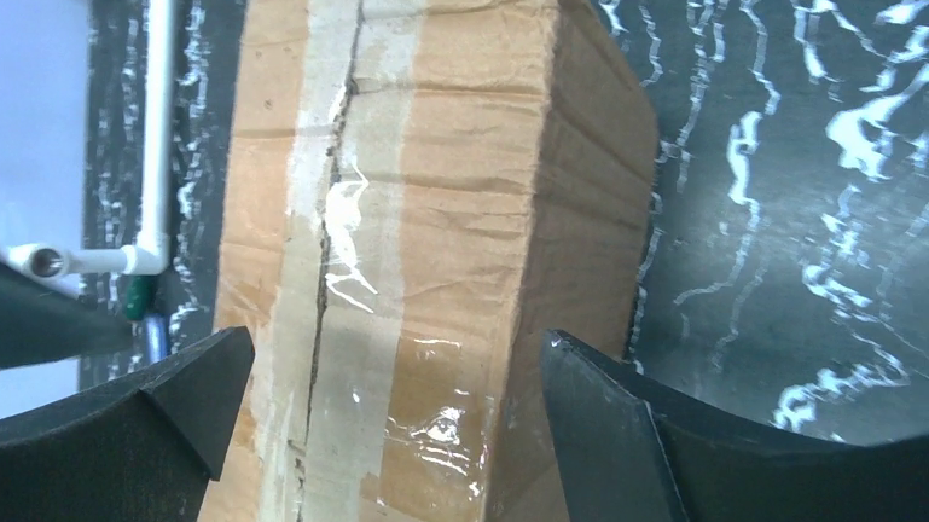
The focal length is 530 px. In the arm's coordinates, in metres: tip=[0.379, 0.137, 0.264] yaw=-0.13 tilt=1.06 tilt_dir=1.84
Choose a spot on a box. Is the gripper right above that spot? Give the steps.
Box: at (440, 195)
Spot straight below the gripper: (423, 338)
Gap right in the picture ≈ 0.007 m
Gap up in the picture ≈ 0.044 m
Picture right, in the arm's axes = (cos(yaw), sin(yaw)) = (cos(-0.13), sin(-0.13)) = (0.992, -0.130)
Picture up, in the arm's axes = (-sin(yaw), cos(yaw)) = (0.130, 0.992)
Move = gap right * picture right + gap up * picture up = 0.007 * (0.992, -0.130) + 0.044 * (0.130, 0.992) = (0.013, 0.043) m
Goal = tip + move = (0.379, 0.137) + (0.013, 0.043) = (0.392, 0.180) m
Distance to move = sqrt(0.013^2 + 0.043^2) = 0.045 m
Lined up (within 0.02 m)? 0.045 >= 0.02, so no
